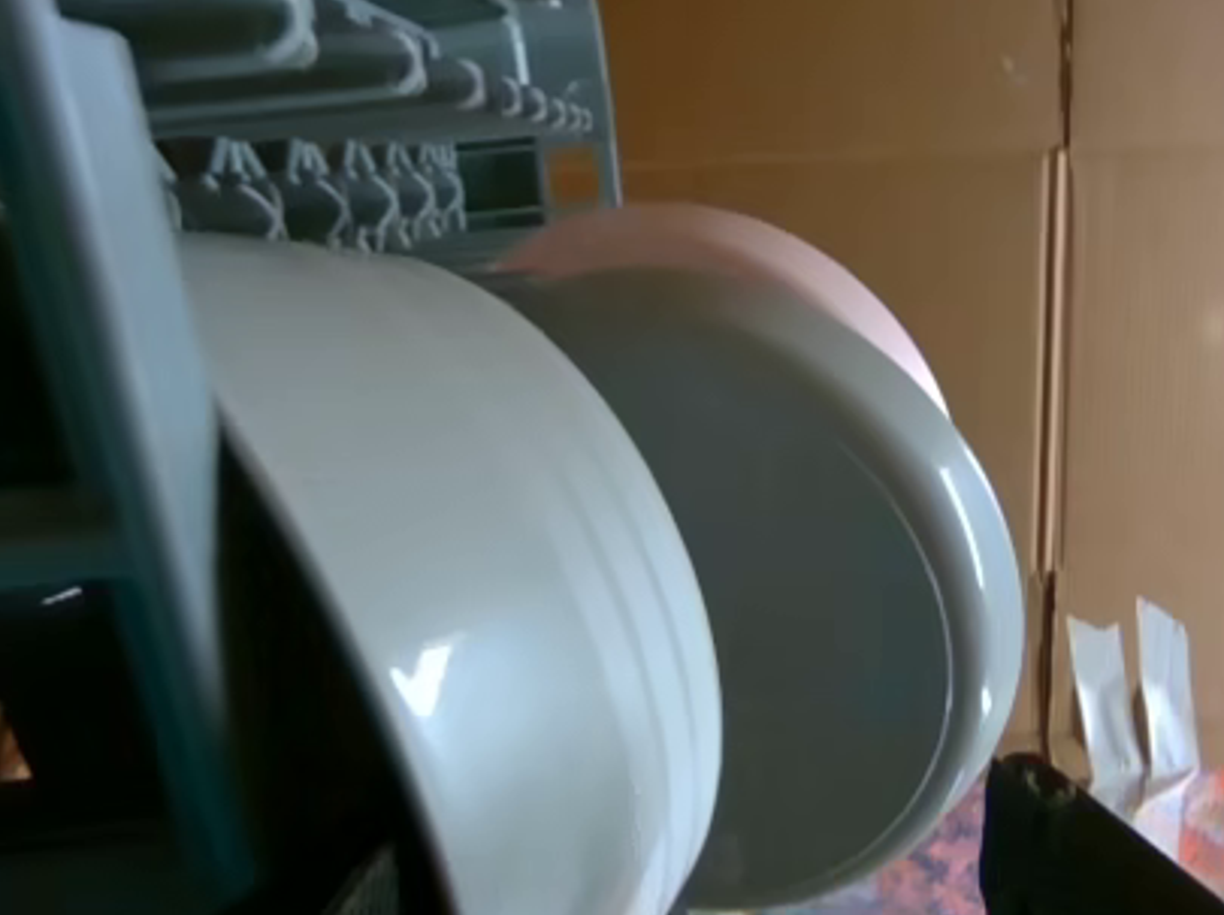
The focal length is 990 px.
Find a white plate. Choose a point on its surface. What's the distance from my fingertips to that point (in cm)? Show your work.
Where the fingertips would meet: pixel (732, 788), depth ~ 9.5 cm
White plate: pixel (820, 481), depth ~ 21.7 cm
Ahead = object depth - fingertip depth = 21.7 - 9.5 = 12.2 cm
Right of the fingertips ~ 1.8 cm
Down from the fingertips ~ -2.5 cm
Total distance = sqrt(ahead**2 + right**2 + down**2) = sqrt(12.2**2 + 1.8**2 + (-2.5)**2) = 12.6 cm
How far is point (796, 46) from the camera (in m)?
0.786
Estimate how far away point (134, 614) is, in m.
0.067
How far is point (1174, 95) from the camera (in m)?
0.812
